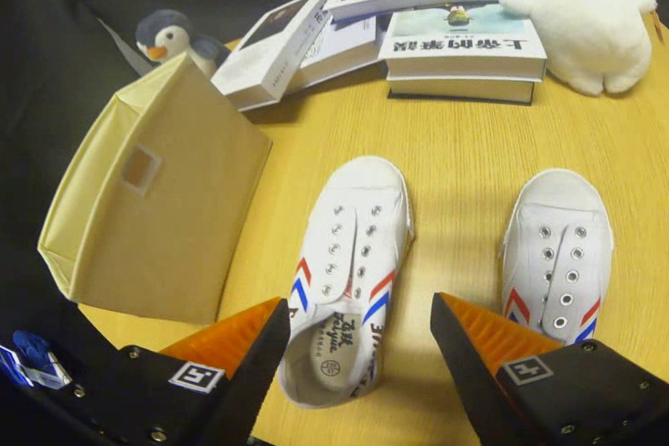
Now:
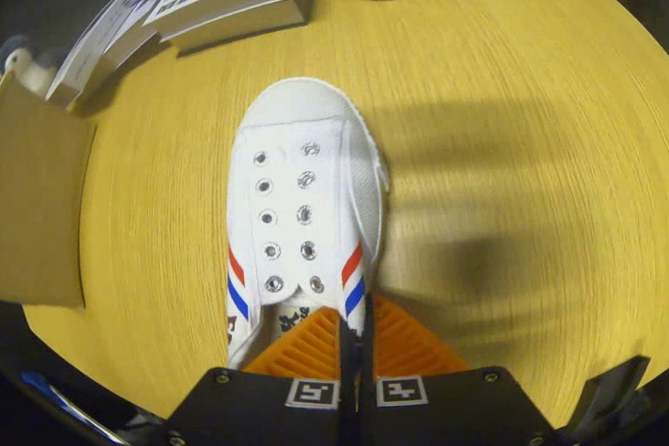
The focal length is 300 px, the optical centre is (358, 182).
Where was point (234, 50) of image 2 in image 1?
[462, 111]
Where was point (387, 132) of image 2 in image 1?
hidden
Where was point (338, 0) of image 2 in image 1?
[551, 86]
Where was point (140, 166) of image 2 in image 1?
hidden
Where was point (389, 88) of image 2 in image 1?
[605, 185]
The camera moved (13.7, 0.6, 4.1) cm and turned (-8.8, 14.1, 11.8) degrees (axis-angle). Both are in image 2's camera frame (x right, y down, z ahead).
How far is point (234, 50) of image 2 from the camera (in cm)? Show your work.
Same point in image 1: (462, 111)
Lens distortion: too large to triangulate
Depth by eye ≈ 25.8 cm
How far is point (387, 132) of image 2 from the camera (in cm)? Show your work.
Same point in image 1: hidden, so can't triangulate
Depth by eye ≈ 19.5 cm
